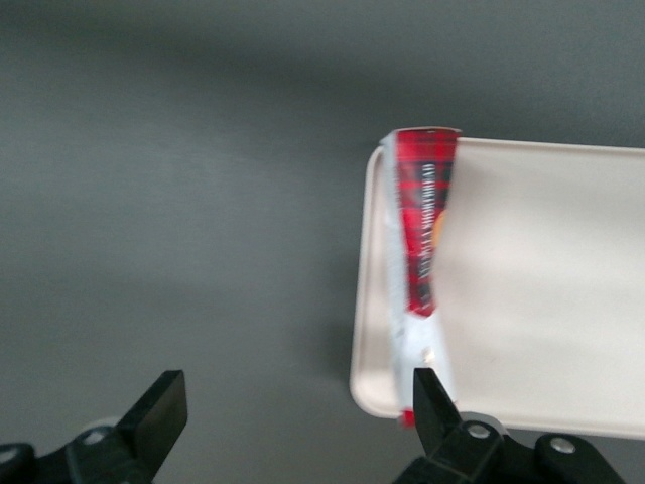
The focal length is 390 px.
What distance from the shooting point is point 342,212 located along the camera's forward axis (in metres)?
0.368

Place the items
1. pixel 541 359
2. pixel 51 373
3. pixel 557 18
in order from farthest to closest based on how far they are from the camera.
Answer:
1. pixel 51 373
2. pixel 541 359
3. pixel 557 18

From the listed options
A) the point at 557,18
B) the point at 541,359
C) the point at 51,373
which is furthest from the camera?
the point at 51,373

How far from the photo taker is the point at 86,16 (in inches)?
14.11

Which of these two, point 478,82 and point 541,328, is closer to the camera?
point 478,82

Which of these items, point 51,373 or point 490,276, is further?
point 51,373

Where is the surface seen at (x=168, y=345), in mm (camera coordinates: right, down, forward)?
(-159, 99, 395)

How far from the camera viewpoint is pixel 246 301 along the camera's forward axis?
0.385m

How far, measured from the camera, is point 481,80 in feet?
1.136

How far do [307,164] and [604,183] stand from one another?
26.9 centimetres

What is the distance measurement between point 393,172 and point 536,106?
0.603ft

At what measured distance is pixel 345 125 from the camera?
0.358 metres

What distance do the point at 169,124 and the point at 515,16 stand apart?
32.5cm

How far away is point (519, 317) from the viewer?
0.369 meters

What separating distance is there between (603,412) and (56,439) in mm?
559

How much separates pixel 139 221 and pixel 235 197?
0.099 meters

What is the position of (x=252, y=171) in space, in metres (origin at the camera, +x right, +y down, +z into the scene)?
(-0.069, -0.071, 0.368)

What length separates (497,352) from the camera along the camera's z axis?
0.374 m

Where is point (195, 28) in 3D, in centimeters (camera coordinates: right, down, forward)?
(-11.9, -19.9, 35.4)

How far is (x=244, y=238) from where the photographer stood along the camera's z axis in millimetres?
377

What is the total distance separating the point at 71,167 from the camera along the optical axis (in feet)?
1.237

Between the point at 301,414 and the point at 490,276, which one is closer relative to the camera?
the point at 490,276

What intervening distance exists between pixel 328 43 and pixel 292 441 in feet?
1.272
